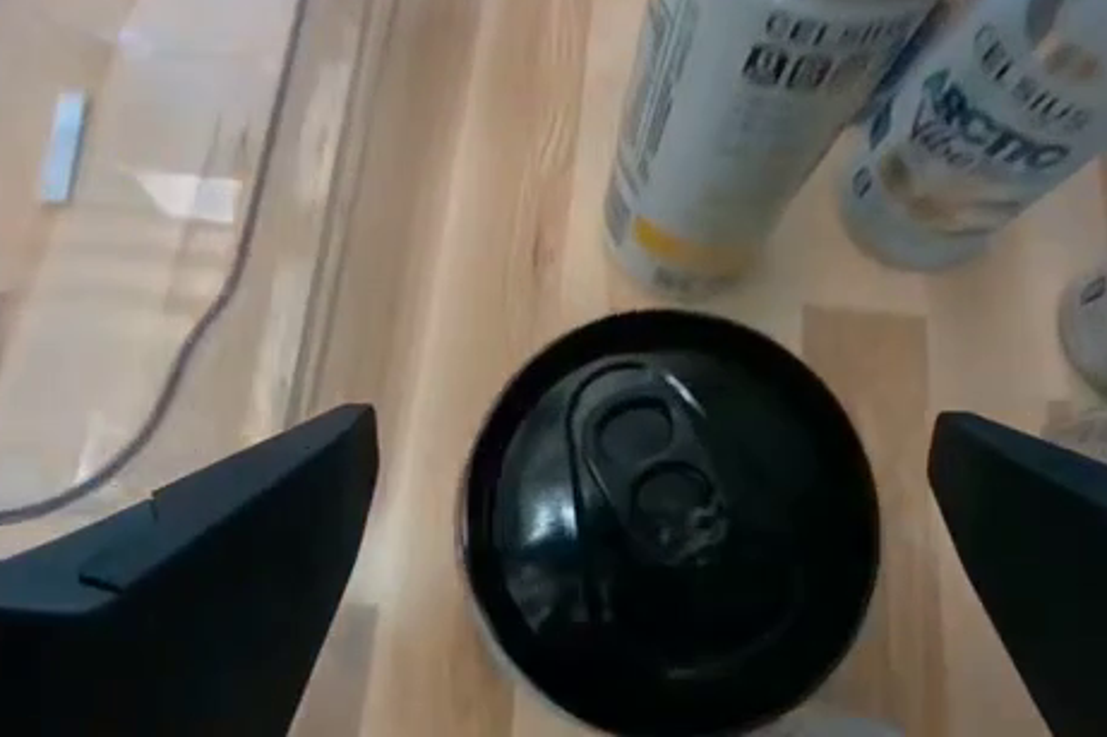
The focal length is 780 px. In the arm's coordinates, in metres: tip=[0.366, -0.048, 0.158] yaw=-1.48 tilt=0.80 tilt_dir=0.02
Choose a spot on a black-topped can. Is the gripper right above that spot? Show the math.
Black-topped can: pixel (668, 502)
Going straight down, the gripper lands at: (645, 470)
Offset right in the picture ≈ 0.004 m
Offset up in the picture ≈ -0.005 m
Picture right, in the arm's axes = (cos(yaw), sin(yaw)) = (cos(-1.48), sin(-1.48)) = (0.091, -0.996)
Picture up, in the arm's axes = (-sin(yaw), cos(yaw)) = (0.996, 0.091)
Move = offset right × picture right + offset up × picture up = 0.004 × (0.091, -0.996) + (-0.005) × (0.996, 0.091) = (-0.005, -0.004) m
Target = tip + move = (0.366, -0.048) + (-0.005, -0.004) = (0.361, -0.052) m
Distance to move = √((-0.005)² + (-0.004)²) = 0.006 m
Lined up (within 0.02 m)? 0.006 < 0.02, so yes
